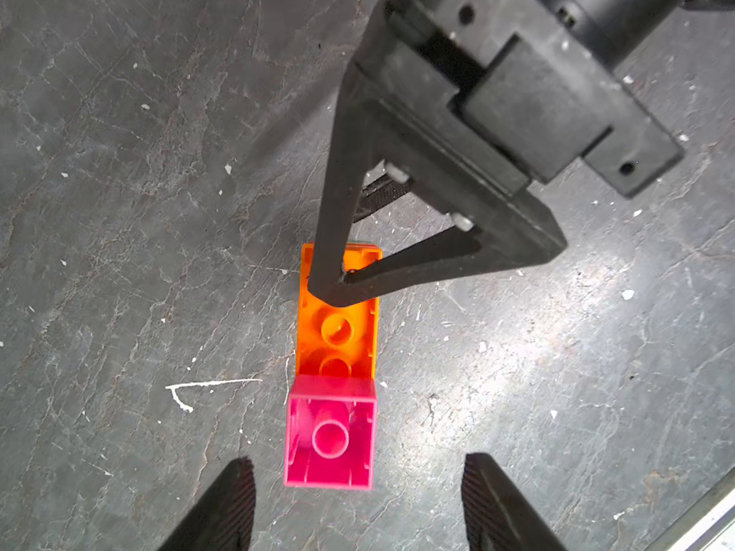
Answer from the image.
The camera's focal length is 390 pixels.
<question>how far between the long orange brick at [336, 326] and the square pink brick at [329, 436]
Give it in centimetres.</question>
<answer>3.8</answer>
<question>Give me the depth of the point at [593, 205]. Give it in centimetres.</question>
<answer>28.3</answer>
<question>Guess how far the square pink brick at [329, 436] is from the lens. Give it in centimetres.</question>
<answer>14.0</answer>
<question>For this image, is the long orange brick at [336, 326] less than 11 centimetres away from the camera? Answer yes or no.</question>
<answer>no</answer>
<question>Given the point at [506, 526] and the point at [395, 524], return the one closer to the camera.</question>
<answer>point at [506, 526]</answer>
